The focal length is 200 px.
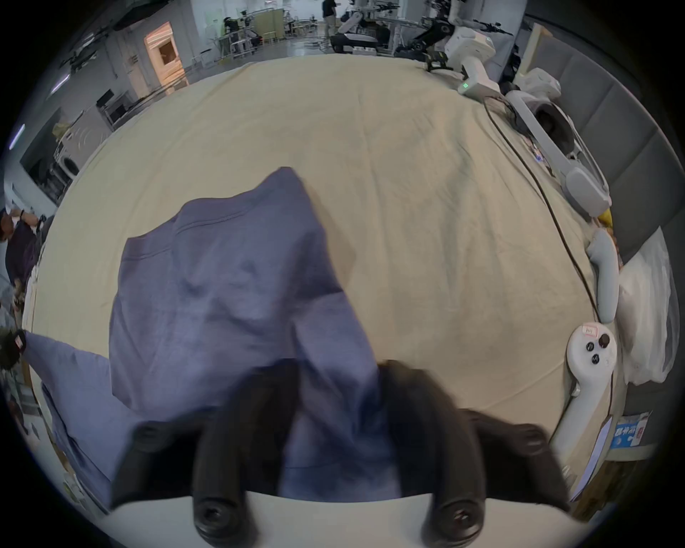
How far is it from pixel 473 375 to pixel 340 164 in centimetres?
18.9

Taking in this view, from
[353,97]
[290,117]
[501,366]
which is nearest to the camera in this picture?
[501,366]

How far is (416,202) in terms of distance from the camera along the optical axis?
144 mm

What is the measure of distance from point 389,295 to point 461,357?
6.3 centimetres

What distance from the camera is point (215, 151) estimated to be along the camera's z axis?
0.547 ft

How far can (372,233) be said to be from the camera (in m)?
0.134

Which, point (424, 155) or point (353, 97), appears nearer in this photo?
point (424, 155)

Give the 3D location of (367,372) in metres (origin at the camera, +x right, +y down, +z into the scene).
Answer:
(0.013, 0.052, 0.099)

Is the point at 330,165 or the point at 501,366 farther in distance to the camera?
the point at 330,165

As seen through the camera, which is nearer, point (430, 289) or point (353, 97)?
point (430, 289)

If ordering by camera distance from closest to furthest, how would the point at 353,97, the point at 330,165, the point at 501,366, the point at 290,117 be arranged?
the point at 501,366 < the point at 330,165 < the point at 290,117 < the point at 353,97

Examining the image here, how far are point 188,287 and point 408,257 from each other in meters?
0.167

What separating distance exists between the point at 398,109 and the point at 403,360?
28.5 centimetres

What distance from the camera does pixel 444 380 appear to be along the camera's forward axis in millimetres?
103

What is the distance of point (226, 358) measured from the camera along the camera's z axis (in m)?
0.111

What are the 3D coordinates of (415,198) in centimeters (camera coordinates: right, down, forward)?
(5.7, -5.9, 14.6)

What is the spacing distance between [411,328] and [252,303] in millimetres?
101

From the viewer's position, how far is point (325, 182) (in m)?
0.148

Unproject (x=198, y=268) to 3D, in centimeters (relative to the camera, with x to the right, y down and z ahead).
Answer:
(-11.4, -0.4, 13.3)

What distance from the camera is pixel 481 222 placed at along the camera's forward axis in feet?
0.466

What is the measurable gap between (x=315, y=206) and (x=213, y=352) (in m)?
0.126

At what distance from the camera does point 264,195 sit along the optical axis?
0.145 m

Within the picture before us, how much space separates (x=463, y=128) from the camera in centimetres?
19.9
